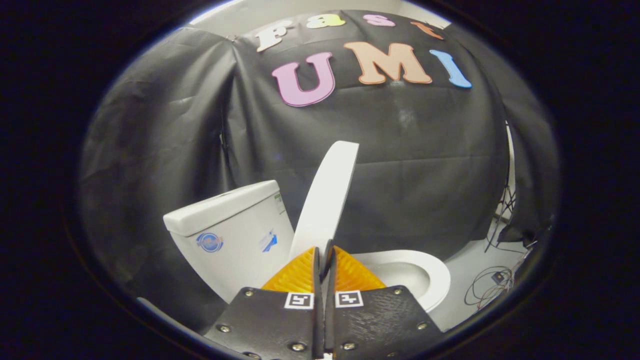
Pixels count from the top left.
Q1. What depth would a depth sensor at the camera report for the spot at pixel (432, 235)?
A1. Approx. 66.9 centimeters

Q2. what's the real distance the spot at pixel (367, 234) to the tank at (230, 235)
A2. Approx. 65.8 centimeters

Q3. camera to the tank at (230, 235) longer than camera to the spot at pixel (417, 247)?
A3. Nope

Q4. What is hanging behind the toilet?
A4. A black sheet or curtain

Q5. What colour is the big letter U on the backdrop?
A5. Pinkish purple

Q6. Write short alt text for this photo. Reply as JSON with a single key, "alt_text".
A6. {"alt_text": "Fisheye view from a gripper facing a toilet, with a dark cloth backdrop and large letters behind it."}

